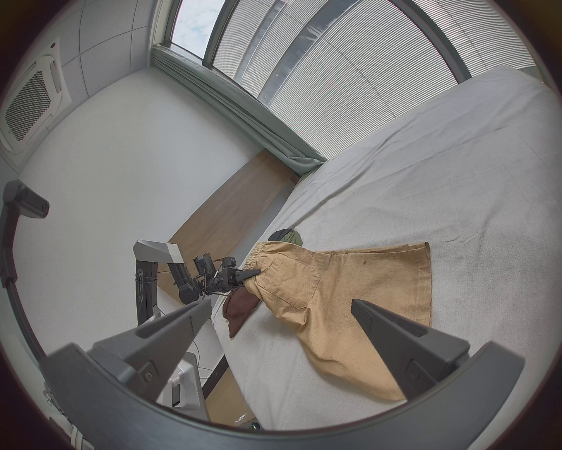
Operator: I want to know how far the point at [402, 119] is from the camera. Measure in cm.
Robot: ~60 centimeters.
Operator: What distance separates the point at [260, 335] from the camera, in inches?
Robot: ~15 inches.
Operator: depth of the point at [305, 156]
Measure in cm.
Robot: ~128 centimeters.
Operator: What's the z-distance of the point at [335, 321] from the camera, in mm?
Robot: ~244 millimeters.
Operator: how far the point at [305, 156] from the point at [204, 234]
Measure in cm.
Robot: ~105 centimeters.
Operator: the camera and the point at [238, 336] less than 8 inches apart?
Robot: No.
